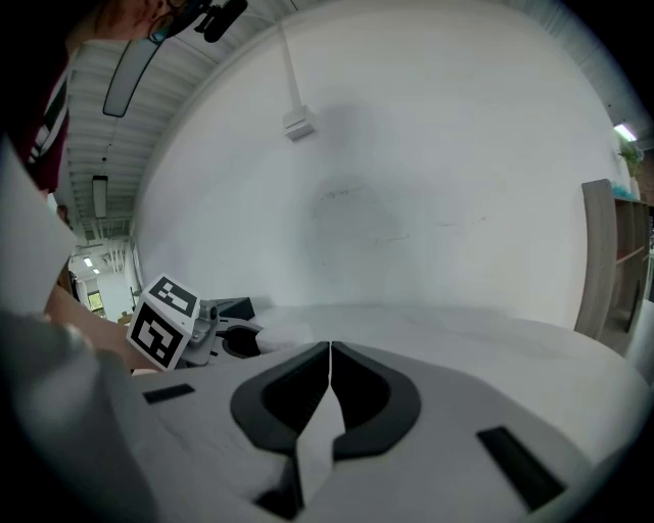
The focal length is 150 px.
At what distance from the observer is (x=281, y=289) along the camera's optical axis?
0.518 metres

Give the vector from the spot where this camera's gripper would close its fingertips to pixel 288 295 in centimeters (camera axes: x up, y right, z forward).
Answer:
(-5.4, -13.1, 40.7)

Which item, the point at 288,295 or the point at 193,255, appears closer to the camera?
the point at 288,295

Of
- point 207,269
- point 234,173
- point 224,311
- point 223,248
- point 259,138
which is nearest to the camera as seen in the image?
point 224,311

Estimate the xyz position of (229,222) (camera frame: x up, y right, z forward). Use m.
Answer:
(0.172, -0.405, 0.553)

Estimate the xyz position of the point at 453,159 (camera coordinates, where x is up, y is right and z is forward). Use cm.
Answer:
(26.6, 31.4, 28.3)

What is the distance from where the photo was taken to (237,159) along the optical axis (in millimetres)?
491

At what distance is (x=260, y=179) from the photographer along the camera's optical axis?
471 millimetres

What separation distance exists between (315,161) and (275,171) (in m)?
0.143

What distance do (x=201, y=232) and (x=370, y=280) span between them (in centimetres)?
80.9

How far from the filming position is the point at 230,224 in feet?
1.811

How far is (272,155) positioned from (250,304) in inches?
20.05

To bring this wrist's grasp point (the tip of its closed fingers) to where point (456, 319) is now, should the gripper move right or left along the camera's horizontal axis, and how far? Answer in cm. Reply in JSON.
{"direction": "right", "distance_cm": 29.3}

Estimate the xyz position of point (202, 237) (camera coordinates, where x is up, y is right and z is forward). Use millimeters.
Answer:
(135, -630, 639)

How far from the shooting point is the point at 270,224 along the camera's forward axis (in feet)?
1.596

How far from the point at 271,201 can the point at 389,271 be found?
1.391ft

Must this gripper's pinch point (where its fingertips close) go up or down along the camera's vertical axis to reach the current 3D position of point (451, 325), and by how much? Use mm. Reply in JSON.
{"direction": "down", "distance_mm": 75}

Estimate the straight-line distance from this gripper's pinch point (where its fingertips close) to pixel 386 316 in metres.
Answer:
0.304

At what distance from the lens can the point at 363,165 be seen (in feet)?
1.191

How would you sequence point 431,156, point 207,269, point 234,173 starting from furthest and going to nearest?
point 207,269 → point 234,173 → point 431,156

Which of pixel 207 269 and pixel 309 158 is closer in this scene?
pixel 309 158

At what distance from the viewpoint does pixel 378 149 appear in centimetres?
34.1

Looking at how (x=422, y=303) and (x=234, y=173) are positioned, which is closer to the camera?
(x=422, y=303)

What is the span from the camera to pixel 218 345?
14.8cm

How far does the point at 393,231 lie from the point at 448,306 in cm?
25.6

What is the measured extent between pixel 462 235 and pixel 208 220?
0.949 m

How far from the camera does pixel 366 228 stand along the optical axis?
0.392 metres
